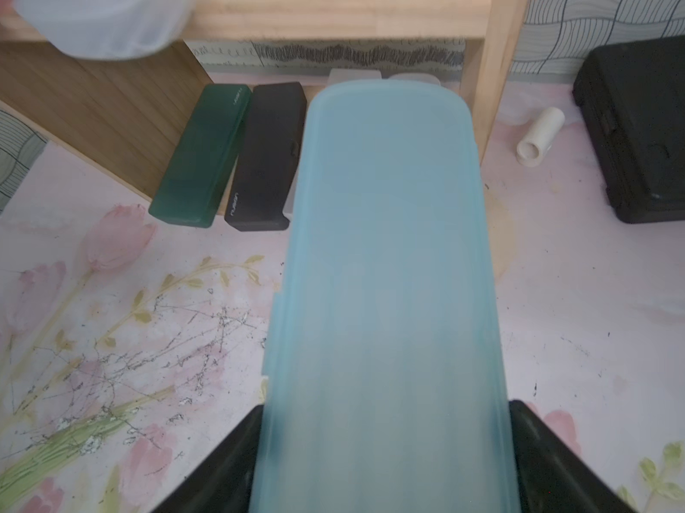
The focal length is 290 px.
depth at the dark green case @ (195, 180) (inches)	13.9
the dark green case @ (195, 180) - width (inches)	3.2
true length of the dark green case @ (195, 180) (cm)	19.7
